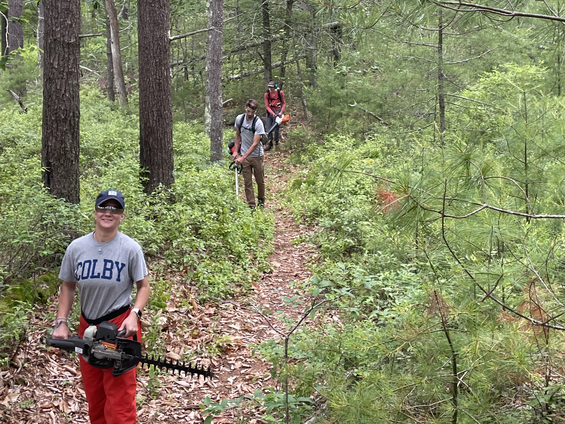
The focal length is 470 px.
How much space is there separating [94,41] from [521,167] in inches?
1341

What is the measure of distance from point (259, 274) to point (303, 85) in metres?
12.3

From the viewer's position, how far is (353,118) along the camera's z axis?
16.1 m

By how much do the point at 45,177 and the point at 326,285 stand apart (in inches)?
186

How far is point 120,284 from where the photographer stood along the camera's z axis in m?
3.68

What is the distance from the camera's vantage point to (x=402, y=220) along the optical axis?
2.95m

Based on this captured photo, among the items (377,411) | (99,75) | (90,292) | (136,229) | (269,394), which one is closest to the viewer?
(377,411)

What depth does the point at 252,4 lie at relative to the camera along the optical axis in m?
19.7

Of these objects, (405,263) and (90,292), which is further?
(405,263)

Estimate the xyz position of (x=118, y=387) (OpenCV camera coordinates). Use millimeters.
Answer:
(-1254, 1346, 3602)

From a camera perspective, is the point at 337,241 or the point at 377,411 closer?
the point at 377,411

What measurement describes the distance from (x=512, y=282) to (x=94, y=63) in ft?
113

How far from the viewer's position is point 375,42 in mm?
8719

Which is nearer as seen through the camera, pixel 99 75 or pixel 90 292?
pixel 90 292

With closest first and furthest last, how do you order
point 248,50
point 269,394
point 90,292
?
point 90,292 < point 269,394 < point 248,50

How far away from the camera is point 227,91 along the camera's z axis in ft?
74.0

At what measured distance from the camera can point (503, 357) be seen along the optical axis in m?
2.70

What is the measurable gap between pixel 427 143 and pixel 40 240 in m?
7.04

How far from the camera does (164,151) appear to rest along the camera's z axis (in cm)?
881

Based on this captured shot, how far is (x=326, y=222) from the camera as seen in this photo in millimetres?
9508

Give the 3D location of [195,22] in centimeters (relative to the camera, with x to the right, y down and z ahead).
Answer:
(-450, -981, 2434)

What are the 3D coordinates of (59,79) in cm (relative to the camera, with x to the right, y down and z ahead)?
(-314, -186, 660)

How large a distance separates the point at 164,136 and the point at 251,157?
2.15m
